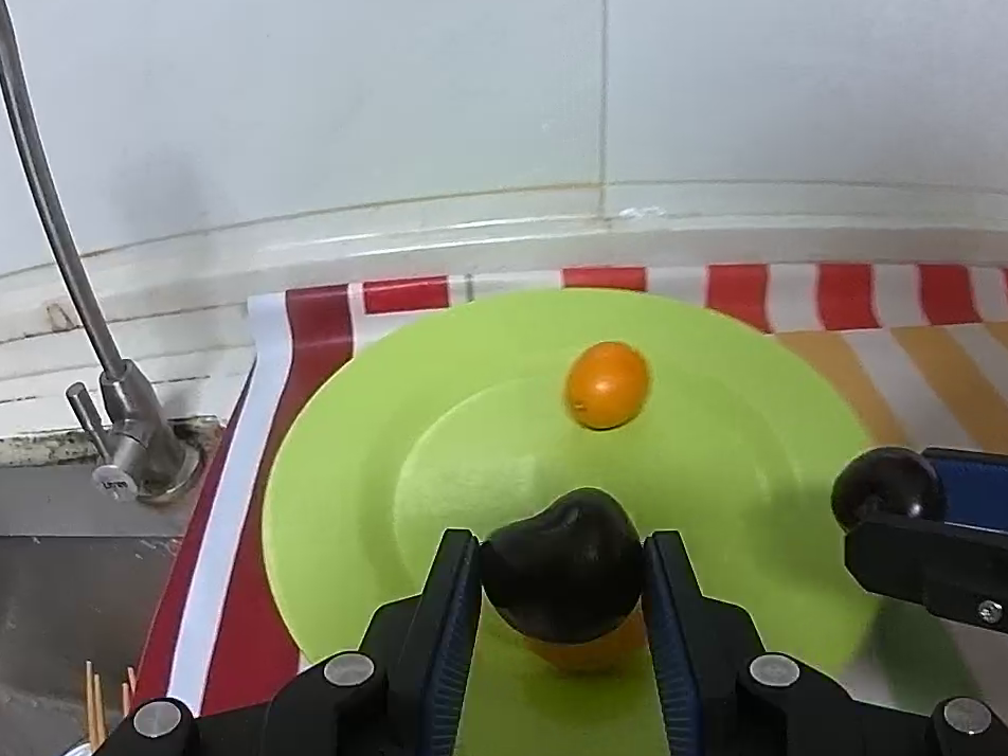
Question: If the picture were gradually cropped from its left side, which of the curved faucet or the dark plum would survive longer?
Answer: The dark plum.

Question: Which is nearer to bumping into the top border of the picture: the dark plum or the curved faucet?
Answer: The curved faucet.

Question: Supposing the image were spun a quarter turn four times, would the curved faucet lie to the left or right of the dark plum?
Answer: Left.

